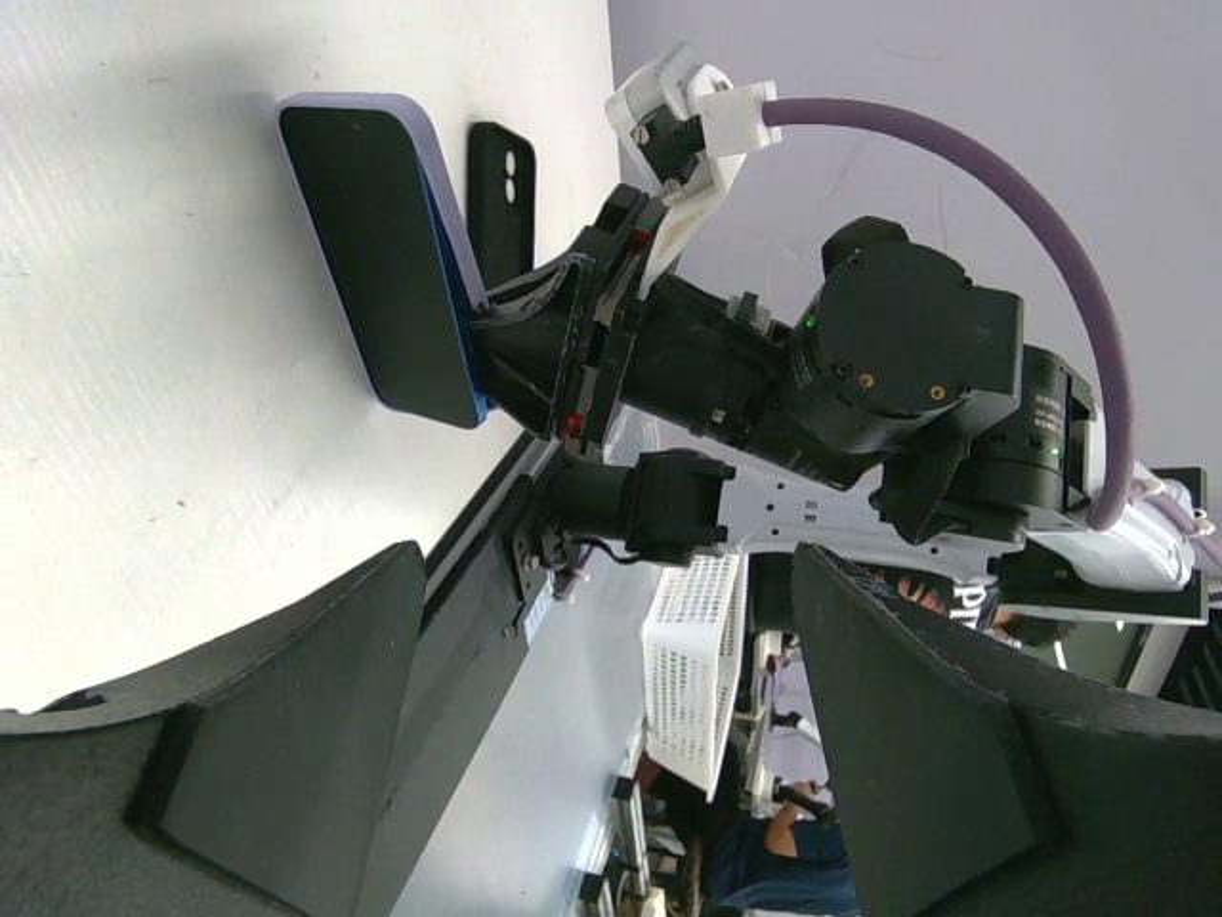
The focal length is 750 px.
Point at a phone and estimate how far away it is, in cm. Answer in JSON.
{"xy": [363, 151], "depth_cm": 28.7}
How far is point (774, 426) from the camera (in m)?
0.295
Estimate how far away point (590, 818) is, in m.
0.824
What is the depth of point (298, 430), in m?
0.331
